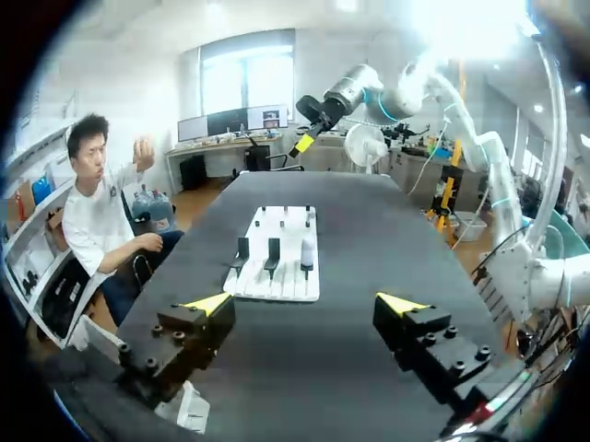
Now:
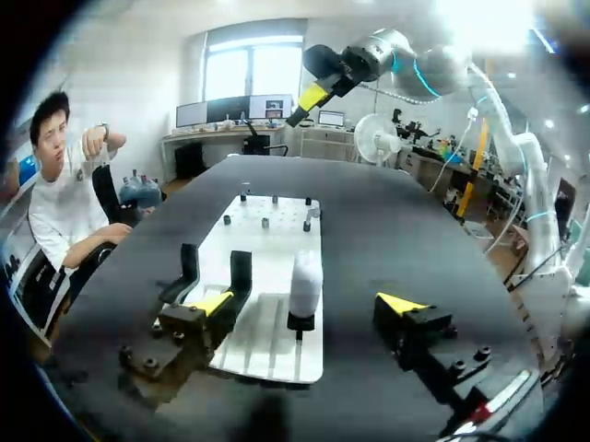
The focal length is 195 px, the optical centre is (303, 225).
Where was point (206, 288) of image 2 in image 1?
[253, 262]
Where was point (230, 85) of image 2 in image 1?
[227, 97]
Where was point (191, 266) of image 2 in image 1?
[245, 250]
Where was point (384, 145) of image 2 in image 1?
[372, 151]
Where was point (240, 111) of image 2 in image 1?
[239, 123]
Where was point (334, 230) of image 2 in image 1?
[325, 226]
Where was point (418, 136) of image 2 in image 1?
[406, 136]
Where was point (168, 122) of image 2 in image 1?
[170, 136]
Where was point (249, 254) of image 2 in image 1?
[278, 240]
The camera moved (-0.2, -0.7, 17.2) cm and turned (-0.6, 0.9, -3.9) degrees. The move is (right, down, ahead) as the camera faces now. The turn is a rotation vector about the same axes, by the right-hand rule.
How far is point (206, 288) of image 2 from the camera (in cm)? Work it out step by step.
In image 1: (253, 262)
Lens distortion: too large to triangulate
Estimated depth ≈ 17.4 cm
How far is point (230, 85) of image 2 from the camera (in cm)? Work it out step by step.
In image 1: (227, 97)
Lens distortion: too large to triangulate
Estimated depth ≈ 229.3 cm
